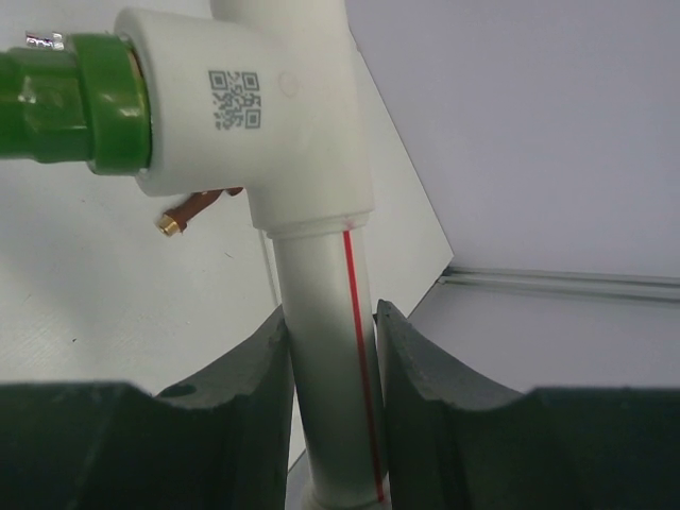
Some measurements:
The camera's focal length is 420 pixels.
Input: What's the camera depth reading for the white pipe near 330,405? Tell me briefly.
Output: Close to 4.7 in.
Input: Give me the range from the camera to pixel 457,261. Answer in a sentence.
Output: Pixel 457,261 sits about 31.9 in away.
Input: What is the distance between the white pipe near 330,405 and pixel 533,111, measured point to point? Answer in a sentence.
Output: My estimate is 21.1 in.
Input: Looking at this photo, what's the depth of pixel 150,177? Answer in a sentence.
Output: I'd estimate 3.7 in.
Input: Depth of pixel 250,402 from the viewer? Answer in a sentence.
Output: The camera is 2.8 in from pixel 250,402.
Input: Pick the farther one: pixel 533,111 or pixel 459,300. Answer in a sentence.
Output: I'd go with pixel 459,300.
